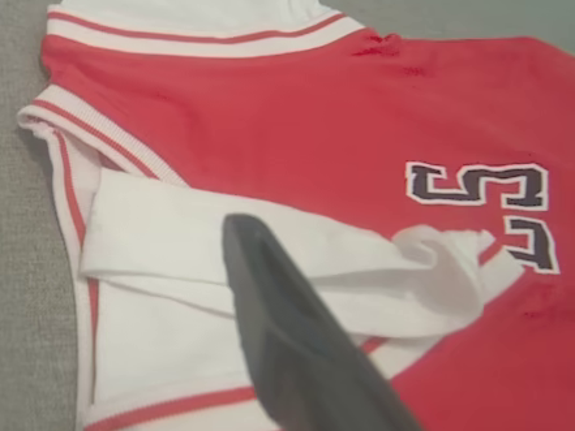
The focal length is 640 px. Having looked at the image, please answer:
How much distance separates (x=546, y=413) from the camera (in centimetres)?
22.9

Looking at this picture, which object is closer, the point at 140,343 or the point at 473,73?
the point at 140,343

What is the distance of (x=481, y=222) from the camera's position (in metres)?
0.278

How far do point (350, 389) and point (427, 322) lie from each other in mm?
152

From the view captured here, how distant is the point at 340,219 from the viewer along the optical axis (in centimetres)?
24.6

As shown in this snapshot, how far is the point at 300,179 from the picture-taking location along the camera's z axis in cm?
25.2

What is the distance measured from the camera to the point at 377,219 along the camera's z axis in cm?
25.5

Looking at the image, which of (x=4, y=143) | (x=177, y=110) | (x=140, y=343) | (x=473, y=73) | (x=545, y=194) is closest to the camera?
(x=140, y=343)

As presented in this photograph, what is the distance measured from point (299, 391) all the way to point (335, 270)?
139 millimetres

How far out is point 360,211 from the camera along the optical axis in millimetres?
254

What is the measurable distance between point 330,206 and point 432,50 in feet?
0.471

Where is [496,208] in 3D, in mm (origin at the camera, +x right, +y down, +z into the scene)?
(80, -3, 287)

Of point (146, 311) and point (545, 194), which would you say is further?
point (545, 194)

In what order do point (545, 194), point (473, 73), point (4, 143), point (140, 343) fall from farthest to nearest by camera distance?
point (473, 73), point (545, 194), point (4, 143), point (140, 343)

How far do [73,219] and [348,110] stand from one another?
0.139 metres

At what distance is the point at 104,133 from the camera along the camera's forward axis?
0.221m

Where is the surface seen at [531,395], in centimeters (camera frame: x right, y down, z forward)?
(7.4, 5.7, 22.9)

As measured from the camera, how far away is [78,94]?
0.229m

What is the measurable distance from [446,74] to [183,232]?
0.631 feet

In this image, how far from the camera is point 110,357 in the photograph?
176 mm

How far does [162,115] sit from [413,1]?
22.3 cm

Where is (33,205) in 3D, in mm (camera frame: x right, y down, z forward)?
(-82, -3, 198)
